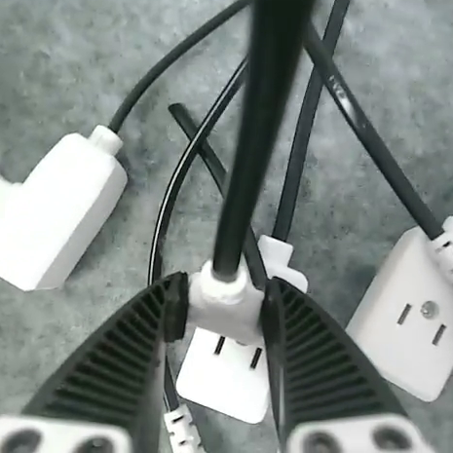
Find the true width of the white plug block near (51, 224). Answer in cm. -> 2.9cm
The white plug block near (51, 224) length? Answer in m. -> 0.058m
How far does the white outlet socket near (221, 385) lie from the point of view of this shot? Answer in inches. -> 5.5in
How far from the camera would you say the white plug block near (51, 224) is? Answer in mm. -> 133mm
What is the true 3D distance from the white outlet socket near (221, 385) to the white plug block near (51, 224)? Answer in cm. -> 7.2cm
